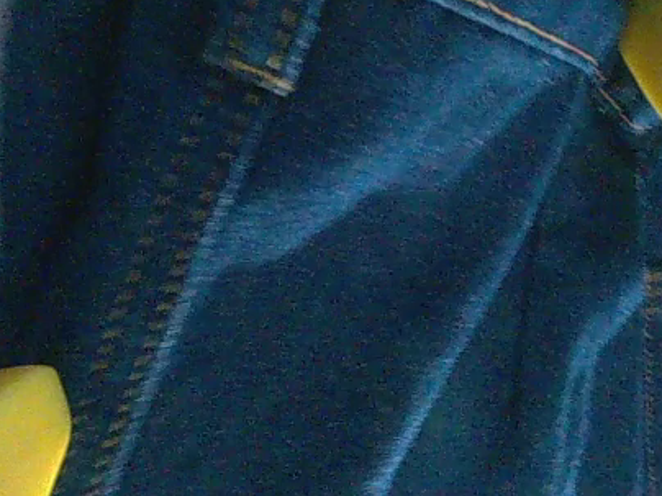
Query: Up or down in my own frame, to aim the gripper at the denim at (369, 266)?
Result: Down.
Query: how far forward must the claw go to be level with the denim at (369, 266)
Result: Approx. 0.064 meters.
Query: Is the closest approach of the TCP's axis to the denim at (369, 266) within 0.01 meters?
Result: No.
